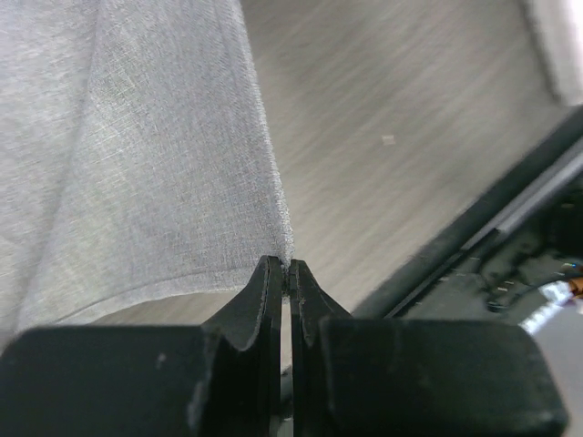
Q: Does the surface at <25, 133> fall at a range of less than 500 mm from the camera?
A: yes
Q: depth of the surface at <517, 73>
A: ~293 mm
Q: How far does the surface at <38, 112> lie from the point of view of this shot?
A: ~198 mm
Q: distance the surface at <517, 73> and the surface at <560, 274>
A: ~199 mm
